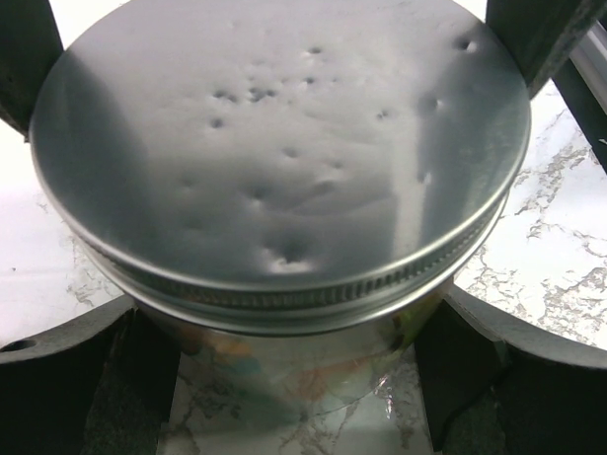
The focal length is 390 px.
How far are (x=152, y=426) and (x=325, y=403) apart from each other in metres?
0.05

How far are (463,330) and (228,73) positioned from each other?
0.08 meters

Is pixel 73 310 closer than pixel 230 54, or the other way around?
pixel 230 54

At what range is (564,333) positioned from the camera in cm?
14.1

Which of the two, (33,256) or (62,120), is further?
(33,256)

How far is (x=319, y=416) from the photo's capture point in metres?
0.13

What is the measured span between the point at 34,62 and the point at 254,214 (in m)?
0.05

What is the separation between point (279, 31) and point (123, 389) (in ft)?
0.28

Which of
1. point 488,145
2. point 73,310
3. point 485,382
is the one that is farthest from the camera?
point 73,310

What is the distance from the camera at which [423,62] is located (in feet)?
0.22

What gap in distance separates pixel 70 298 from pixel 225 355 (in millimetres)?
110

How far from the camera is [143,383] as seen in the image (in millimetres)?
101

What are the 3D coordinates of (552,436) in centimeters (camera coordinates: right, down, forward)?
(4.2, 3.6, 6.5)

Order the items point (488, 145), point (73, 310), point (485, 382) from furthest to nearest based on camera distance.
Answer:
point (73, 310) > point (485, 382) > point (488, 145)

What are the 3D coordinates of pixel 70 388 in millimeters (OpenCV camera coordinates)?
(-42, 29, 69)

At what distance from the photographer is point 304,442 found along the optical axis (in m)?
0.12

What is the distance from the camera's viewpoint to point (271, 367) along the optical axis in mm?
74

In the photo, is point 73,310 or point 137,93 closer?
point 137,93

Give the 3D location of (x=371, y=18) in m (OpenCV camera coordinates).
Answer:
(0.013, -0.041, 0.074)

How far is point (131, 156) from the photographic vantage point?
57 mm

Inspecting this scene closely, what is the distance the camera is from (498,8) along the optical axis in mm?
69

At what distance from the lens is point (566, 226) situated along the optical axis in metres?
0.17
